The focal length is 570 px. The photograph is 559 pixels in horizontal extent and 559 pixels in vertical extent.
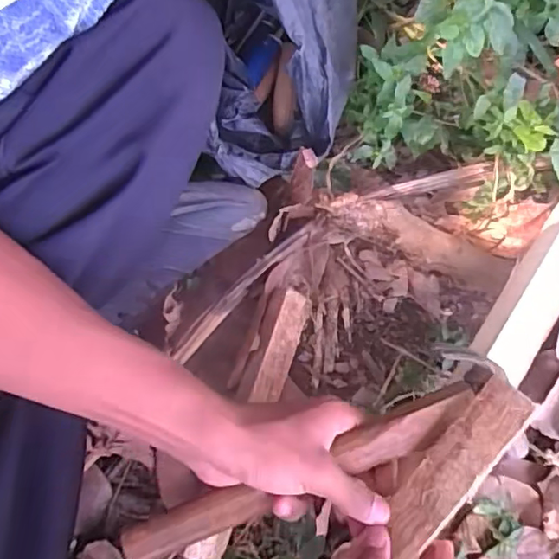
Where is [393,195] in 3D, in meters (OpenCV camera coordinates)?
(0.106, -0.080, 0.511)

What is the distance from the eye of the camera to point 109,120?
35.0cm

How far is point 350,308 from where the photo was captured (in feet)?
1.75

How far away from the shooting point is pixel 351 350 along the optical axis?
537mm

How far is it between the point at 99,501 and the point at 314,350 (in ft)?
0.69

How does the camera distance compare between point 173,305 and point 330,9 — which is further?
point 173,305

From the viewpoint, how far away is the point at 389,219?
494 mm

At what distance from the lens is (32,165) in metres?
0.36

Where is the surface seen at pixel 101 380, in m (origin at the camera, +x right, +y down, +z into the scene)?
(-0.105, 0.056, 0.370)

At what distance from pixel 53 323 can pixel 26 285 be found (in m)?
0.03

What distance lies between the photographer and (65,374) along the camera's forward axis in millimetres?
368

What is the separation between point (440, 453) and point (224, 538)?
179 mm

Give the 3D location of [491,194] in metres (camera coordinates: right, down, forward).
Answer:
(0.185, -0.075, 0.475)

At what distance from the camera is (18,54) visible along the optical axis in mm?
332

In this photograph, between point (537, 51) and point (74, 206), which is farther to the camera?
point (537, 51)

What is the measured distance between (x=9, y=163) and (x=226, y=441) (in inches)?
8.59

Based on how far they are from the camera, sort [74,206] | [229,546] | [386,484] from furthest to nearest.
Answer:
[229,546], [386,484], [74,206]

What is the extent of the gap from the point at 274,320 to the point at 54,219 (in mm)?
200

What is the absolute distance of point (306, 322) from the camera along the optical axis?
0.52 metres

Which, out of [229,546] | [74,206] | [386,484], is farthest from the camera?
[229,546]

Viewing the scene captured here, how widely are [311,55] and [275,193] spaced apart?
147mm

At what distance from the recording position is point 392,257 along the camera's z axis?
531 mm

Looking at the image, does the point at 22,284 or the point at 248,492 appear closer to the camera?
the point at 22,284
